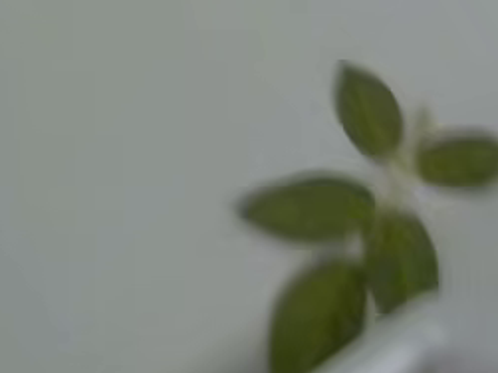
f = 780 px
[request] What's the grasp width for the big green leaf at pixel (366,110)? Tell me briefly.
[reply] Somewhere near 27mm.
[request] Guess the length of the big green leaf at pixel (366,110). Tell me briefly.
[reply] About 44mm, I think.
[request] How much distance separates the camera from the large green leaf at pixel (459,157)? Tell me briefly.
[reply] 355mm from the camera.
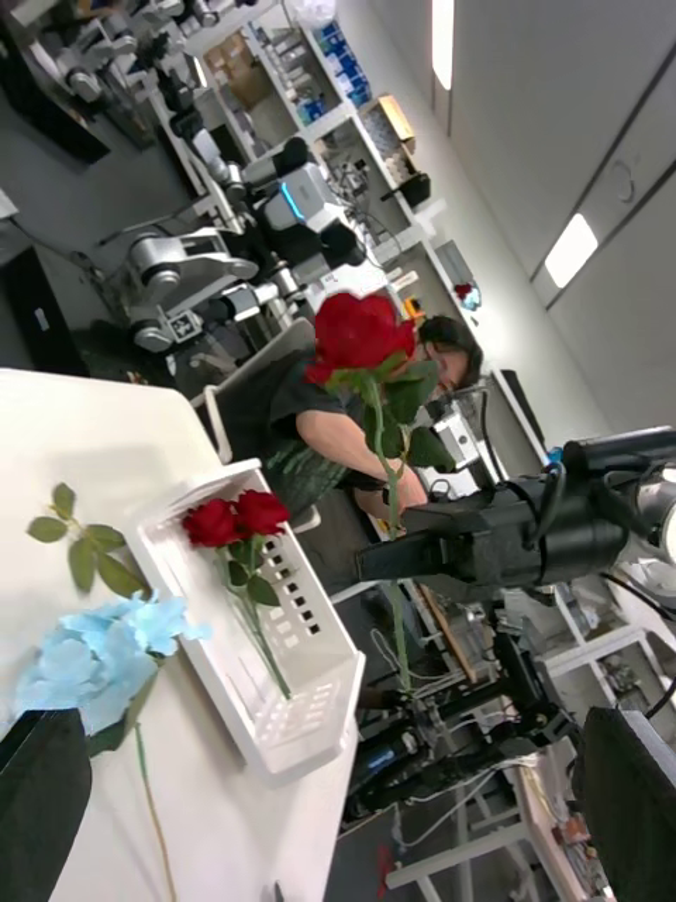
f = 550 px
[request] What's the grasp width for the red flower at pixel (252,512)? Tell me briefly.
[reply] Somewhere near 77mm.
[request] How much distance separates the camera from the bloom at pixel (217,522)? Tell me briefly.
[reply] 765mm from the camera.
